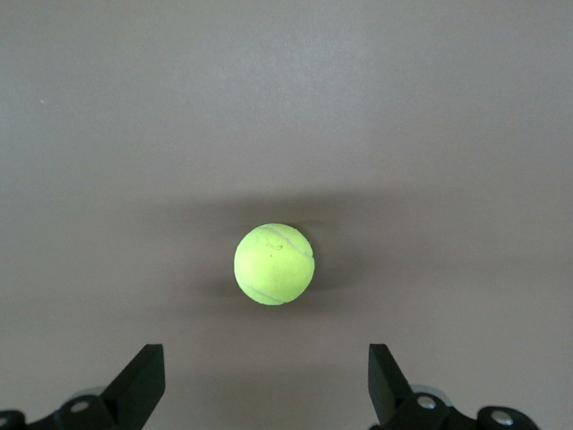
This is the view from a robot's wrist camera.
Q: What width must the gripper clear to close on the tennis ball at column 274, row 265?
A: About 6.4cm.
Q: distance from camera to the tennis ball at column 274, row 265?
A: 26.3cm or so.
